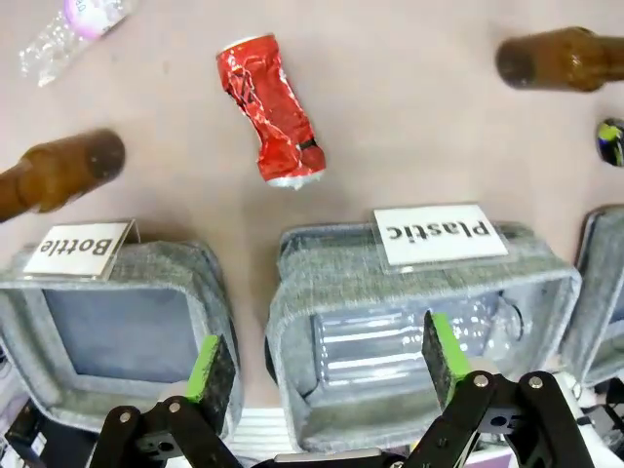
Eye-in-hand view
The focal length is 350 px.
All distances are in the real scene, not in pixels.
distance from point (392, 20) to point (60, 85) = 33 cm
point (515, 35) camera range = 27 cm
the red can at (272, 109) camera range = 26 cm
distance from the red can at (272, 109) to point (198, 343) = 27 cm
